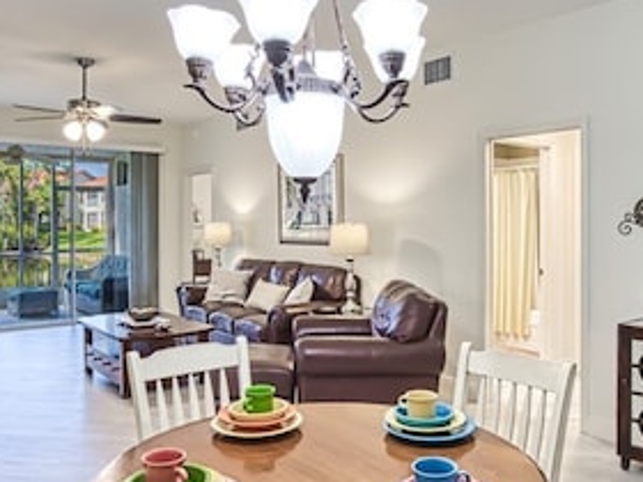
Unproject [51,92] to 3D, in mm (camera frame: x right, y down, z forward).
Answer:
(-2838, -1532, 7620)

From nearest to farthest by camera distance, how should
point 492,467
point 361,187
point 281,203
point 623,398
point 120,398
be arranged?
point 492,467 < point 623,398 < point 120,398 < point 361,187 < point 281,203

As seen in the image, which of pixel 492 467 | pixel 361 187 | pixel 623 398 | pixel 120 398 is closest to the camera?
pixel 492 467

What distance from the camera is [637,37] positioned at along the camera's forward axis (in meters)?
4.53

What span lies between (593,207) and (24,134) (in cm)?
687

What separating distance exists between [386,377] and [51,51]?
367cm

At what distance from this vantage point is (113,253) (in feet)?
33.1

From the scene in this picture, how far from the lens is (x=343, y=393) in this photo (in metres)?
4.95

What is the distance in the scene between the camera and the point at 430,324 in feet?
16.6

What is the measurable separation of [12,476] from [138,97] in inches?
198

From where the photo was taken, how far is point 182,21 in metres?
2.20

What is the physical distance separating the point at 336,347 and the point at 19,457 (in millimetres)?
2115

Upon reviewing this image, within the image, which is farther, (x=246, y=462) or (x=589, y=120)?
(x=589, y=120)

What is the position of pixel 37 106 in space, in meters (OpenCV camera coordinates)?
(-3.24, -1.51, 8.25)

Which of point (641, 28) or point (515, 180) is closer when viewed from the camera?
point (641, 28)

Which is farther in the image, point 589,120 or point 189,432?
point 589,120

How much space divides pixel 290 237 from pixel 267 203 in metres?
0.66

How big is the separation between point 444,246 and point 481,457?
4093 millimetres

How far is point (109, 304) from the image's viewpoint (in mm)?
9991

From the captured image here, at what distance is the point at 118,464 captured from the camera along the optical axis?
1795mm

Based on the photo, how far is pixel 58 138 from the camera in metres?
9.10

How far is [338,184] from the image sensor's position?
7.05 metres

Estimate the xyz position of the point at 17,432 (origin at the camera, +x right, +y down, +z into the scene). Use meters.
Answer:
(-2.03, 1.28, 4.65)
